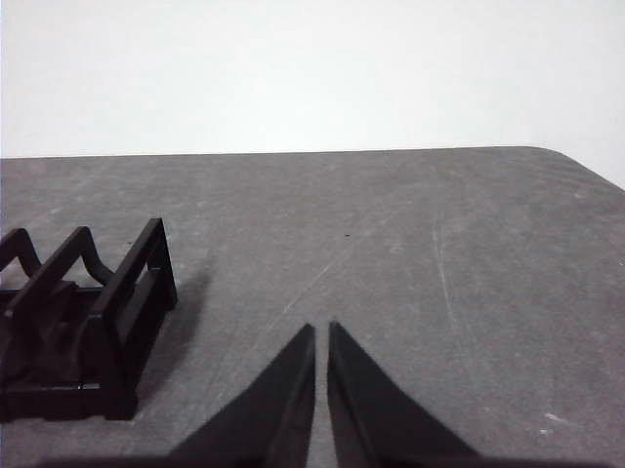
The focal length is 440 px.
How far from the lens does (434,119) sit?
0.707 meters

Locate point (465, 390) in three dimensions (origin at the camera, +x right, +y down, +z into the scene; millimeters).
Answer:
(93, 102, 285)

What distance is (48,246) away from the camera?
0.453 m

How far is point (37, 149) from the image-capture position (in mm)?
703

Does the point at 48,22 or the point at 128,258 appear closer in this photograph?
the point at 128,258

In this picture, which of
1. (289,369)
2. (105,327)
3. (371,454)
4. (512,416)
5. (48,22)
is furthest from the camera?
(48,22)

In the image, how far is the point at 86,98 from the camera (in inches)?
26.42

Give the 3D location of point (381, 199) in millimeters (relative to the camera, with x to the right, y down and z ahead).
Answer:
(77, -42, 558)

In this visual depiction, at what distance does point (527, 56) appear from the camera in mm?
669

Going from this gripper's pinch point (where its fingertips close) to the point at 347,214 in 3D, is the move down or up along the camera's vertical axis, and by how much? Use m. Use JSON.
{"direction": "up", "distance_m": 0.052}

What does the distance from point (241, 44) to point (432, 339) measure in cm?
51.7

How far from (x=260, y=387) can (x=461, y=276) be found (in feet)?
1.132

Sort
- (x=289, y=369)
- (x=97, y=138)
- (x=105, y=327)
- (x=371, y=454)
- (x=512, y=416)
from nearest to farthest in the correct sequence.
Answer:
(x=371, y=454) → (x=289, y=369) → (x=105, y=327) → (x=512, y=416) → (x=97, y=138)

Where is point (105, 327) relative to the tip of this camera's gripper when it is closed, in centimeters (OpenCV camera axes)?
(-11.5, 2.1, 11.2)

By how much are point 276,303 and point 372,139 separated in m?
0.429

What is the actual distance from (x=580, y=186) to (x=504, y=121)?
0.175 m

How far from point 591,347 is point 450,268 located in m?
0.129

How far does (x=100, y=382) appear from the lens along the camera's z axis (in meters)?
0.252

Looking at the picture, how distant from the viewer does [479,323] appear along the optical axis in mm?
344

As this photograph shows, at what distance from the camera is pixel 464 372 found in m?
0.299

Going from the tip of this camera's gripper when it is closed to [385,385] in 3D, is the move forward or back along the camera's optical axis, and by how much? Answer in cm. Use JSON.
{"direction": "back", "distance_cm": 3.7}

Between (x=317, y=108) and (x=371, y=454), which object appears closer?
(x=371, y=454)

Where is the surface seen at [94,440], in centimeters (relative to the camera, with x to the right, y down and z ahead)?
(-12.9, 11.9, 25.3)

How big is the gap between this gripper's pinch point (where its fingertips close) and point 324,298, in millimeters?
250

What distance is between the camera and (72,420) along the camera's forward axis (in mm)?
265

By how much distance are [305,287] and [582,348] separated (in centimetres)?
21.6

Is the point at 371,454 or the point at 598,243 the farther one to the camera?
the point at 598,243
